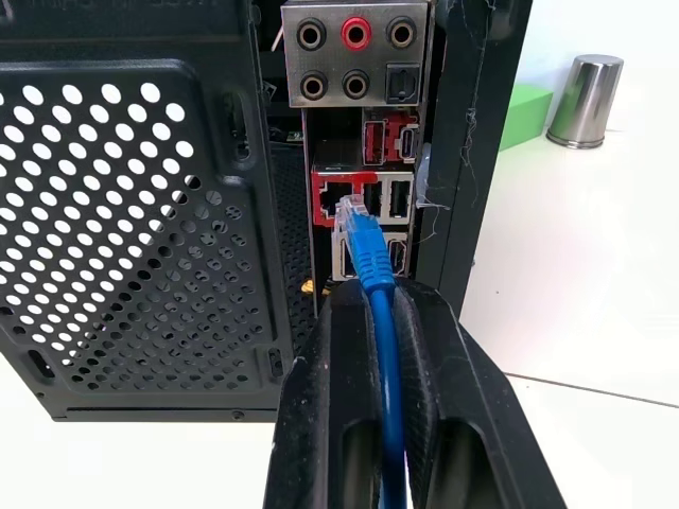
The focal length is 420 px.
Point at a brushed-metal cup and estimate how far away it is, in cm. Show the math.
Location: (582, 102)
Endpoints: (562, 94), (610, 106)
Apparent size = √((610 - 562)² + (106 - 94)²) = 49 px
Real size ≈ 5.0 cm
Distance from the camera = focal length · real size / apparent size = 420 · 5.0 / 49 = 42.9 cm
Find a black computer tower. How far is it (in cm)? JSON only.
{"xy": [138, 192], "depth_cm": 13.3}
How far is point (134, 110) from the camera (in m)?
0.117
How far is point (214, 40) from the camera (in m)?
0.110
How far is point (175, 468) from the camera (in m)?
0.190
